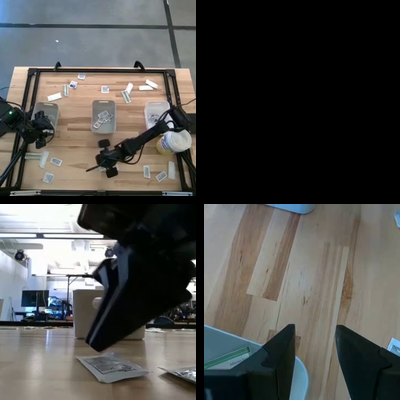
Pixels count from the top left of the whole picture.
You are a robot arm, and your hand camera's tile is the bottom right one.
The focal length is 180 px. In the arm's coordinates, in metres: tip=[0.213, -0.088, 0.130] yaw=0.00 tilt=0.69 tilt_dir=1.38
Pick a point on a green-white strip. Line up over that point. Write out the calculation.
Green-white strip: pixel (225, 359)
Where the gripper would land: (295, 349)
Gap right in the picture ≈ -0.085 m
Gap up in the picture ≈ -0.013 m
Picture right, in the arm's axes = (cos(yaw), sin(yaw)) = (cos(0.00), sin(0.00)) = (1.000, 0.000)
Picture up, in the arm's axes = (-sin(yaw), cos(yaw)) = (0.000, 1.000)
Move = gap right · picture right + gap up · picture up = -0.085 · (1.000, 0.000) + (-0.013) · (0.000, 1.000) = (-0.085, -0.013) m
Goal = tip + move = (0.213, -0.088) + (-0.085, -0.013) = (0.128, -0.101) m
Length of the move = √((-0.085)² + (-0.013)²) = 0.086 m
Lined up to begin with (within 0.02 m)? 0.086 ≥ 0.02, so no
